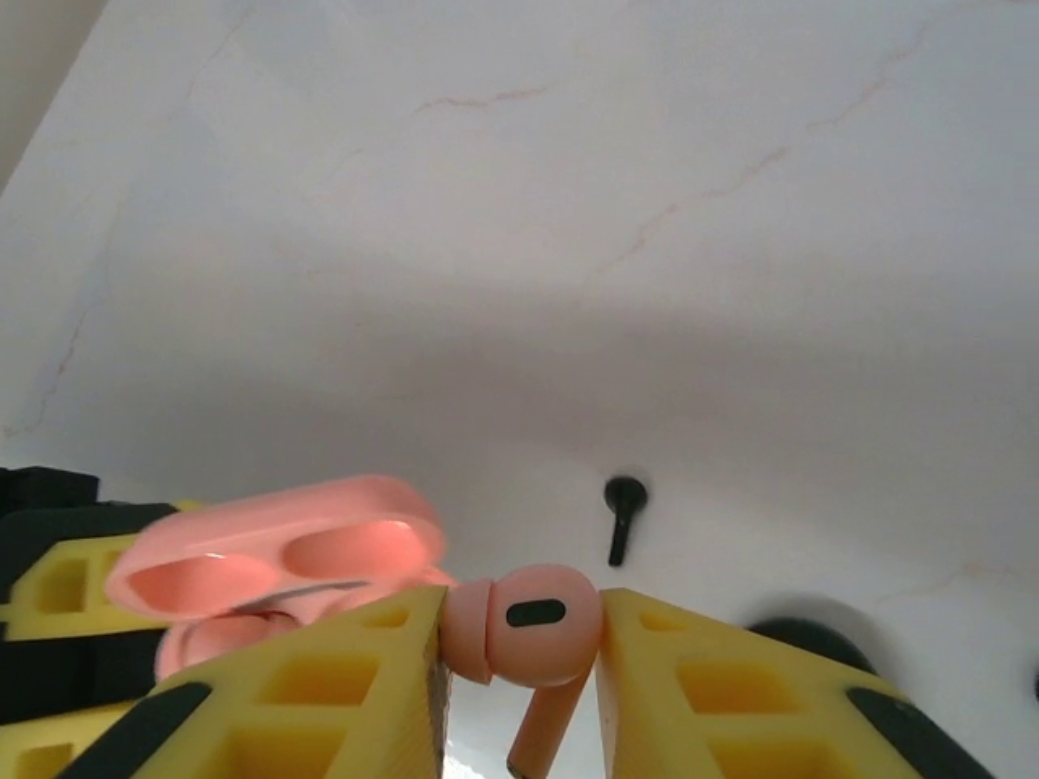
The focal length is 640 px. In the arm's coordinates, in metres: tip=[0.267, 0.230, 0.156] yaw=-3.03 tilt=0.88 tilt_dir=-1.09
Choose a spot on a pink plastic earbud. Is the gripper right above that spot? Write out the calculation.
Pink plastic earbud: pixel (523, 620)
Spot straight below the gripper: (525, 617)
Offset right in the picture ≈ 0.005 m
Offset up in the picture ≈ 0.000 m
Picture right, in the arm's axes = (cos(yaw), sin(yaw)) = (cos(-3.03), sin(-3.03)) = (-0.994, -0.111)
Picture up, in the arm's axes = (-sin(yaw), cos(yaw)) = (0.111, -0.994)
Move = offset right × picture right + offset up × picture up = 0.005 × (-0.994, -0.111) + 0.000 × (0.111, -0.994) = (-0.005, -0.001) m
Target = tip + move = (0.267, 0.230) + (-0.005, -0.001) = (0.262, 0.229) m
Length of the move = √((-0.005)² + (-0.001)²) = 0.005 m
Lined up (within 0.02 m)? 0.005 < 0.02, so yes
